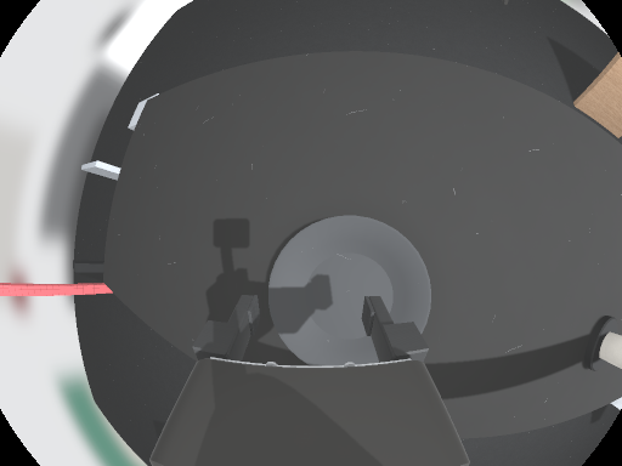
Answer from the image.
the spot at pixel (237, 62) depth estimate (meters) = 1.372
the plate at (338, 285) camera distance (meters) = 0.233
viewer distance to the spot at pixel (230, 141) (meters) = 0.305
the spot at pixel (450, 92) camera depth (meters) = 0.214
